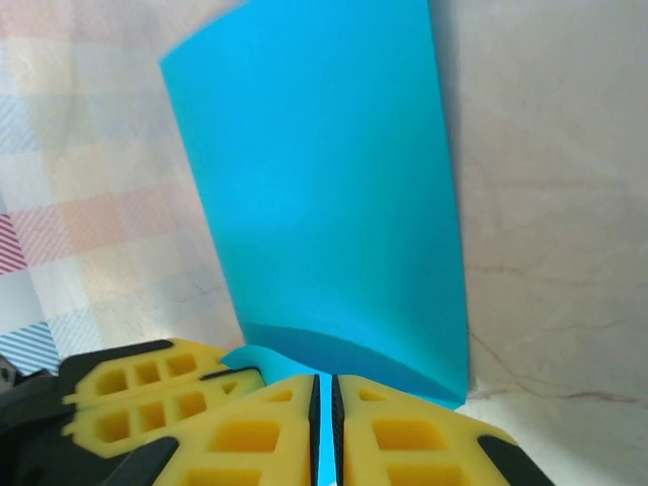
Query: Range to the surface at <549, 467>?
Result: 8.4 cm
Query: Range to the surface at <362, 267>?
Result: 10.6 cm
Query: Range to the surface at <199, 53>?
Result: 12.9 cm
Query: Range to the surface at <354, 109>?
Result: 9.4 cm
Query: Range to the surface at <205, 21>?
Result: 12.6 cm
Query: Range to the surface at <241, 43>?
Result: 11.5 cm
